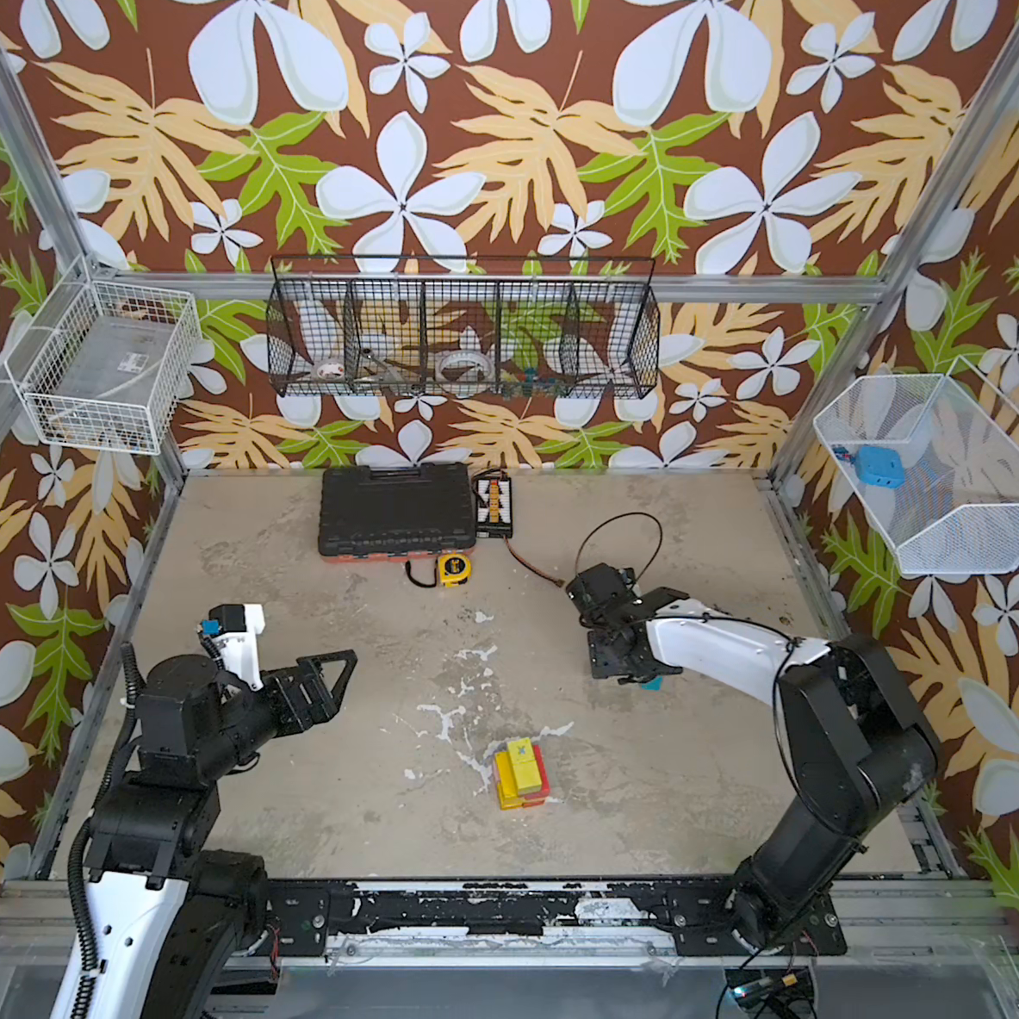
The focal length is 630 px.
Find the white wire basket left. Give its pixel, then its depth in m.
(113, 360), 0.879 m
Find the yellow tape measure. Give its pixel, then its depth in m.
(455, 568), 1.058 m
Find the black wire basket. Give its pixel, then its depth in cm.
(555, 326), 98.2 cm
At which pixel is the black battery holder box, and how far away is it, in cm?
(493, 495), 116.8 cm
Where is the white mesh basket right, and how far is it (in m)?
(925, 462), 0.883 m
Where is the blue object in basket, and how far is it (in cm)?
(876, 466), 87.0 cm
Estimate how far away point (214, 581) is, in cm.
107.4
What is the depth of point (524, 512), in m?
1.171
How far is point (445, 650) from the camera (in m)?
0.988
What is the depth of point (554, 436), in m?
1.202
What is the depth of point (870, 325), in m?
0.995
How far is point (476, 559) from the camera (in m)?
1.099
